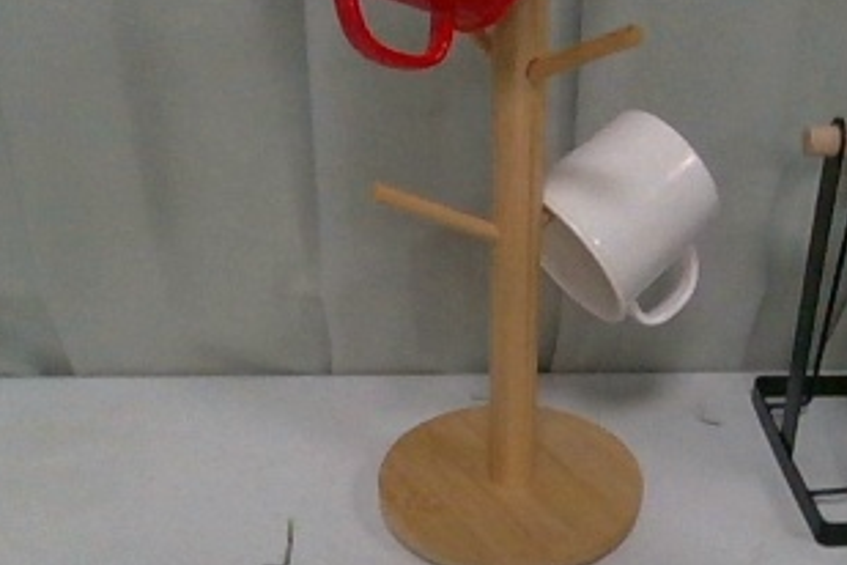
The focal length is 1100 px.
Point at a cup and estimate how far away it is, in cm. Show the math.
Position in the image: (631, 198)
Opposite edges: (600, 315), (651, 116)
Size in the image = sqrt((651 - 600)^2 + (315 - 116)^2) = 205 px
Physical size: about 8.9 cm
Distance = focal length * physical size / size in the image = 1100 * 8.9 / 205 = 47.8 cm
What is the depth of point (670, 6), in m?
0.49
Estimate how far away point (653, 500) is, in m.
0.53
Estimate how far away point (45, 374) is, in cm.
62.0
